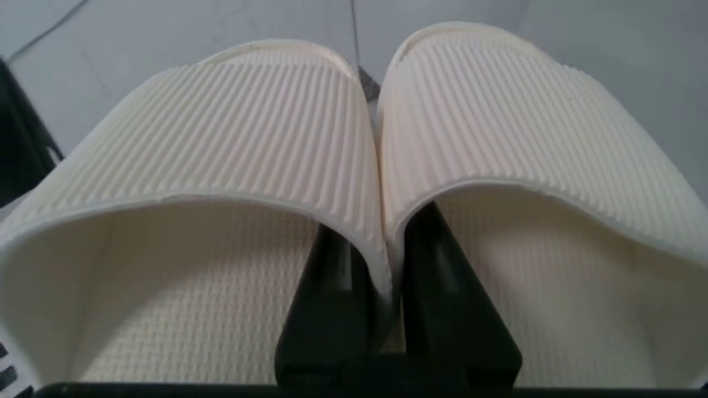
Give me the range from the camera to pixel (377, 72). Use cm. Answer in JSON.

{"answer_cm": 57.2}

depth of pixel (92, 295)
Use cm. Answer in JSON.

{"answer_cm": 11.7}

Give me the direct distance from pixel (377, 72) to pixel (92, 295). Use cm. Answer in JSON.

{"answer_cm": 52.5}

